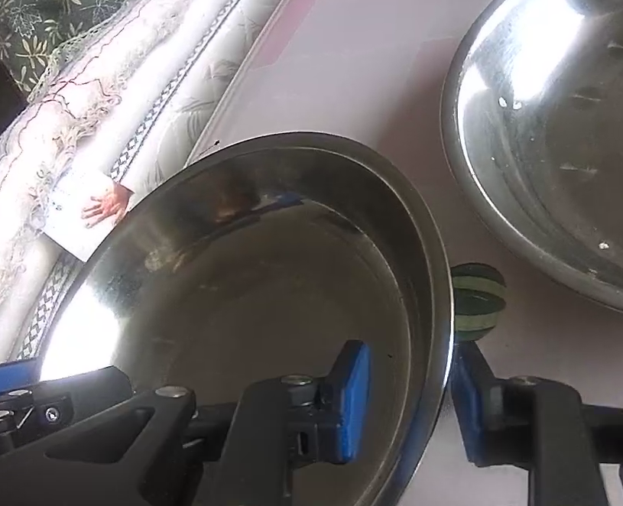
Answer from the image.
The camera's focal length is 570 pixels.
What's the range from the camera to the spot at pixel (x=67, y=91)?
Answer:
That's 379 mm.
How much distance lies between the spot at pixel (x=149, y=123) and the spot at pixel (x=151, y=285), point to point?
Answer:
I'd say 249 mm.
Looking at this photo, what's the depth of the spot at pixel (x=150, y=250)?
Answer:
Its depth is about 241 mm.
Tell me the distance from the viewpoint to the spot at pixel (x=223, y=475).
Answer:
About 69 mm.
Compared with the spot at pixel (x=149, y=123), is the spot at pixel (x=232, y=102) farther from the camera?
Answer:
no
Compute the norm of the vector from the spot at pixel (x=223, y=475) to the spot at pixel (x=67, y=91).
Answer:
Estimated: 381 mm.
